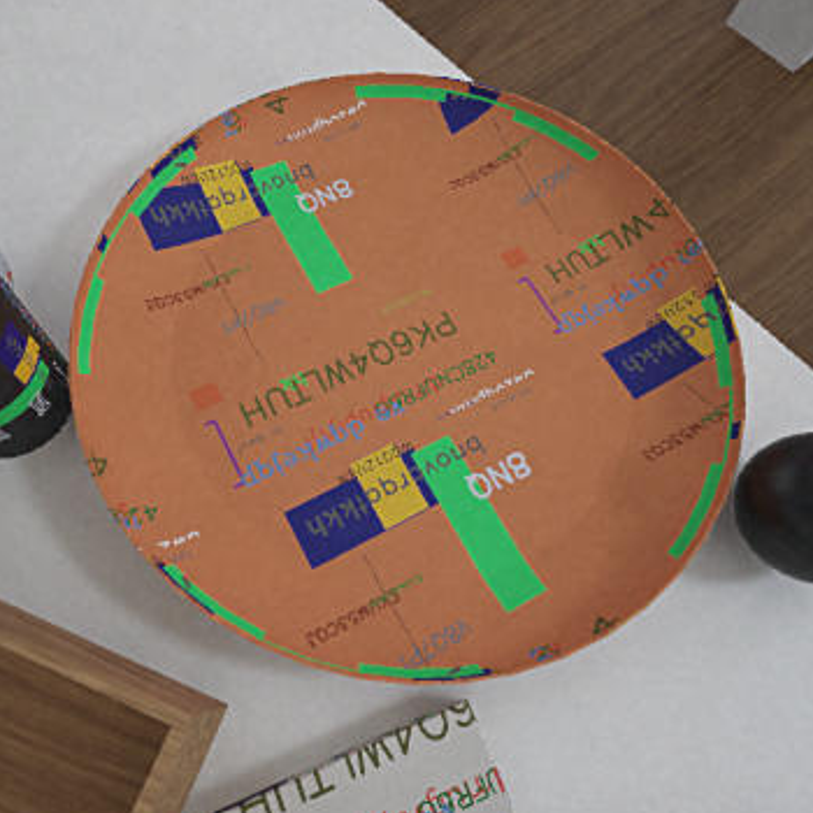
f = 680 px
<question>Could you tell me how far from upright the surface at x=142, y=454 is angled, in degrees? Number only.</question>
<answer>67</answer>
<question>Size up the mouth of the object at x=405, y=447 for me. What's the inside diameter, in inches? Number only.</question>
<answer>10.7</answer>
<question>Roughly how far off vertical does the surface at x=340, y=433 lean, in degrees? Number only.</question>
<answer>90</answer>
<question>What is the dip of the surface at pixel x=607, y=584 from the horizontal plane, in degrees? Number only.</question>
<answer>30</answer>
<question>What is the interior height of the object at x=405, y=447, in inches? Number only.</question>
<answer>0.9</answer>
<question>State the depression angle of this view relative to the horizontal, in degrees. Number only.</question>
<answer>67</answer>
